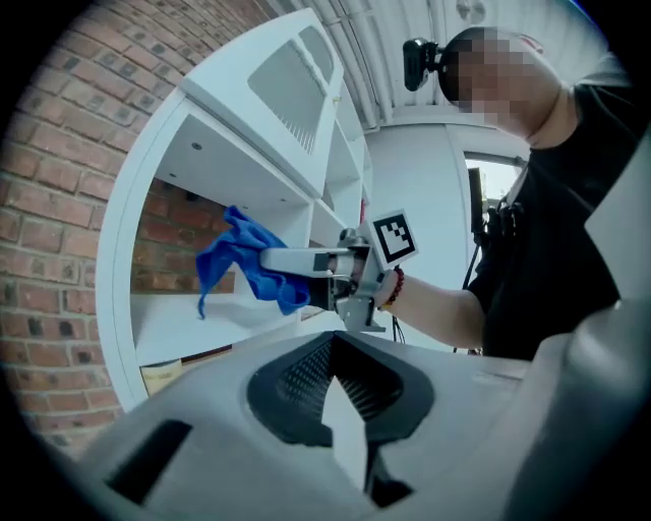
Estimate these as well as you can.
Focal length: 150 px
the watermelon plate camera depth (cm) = not in the image
cloth pixel = (242, 263)
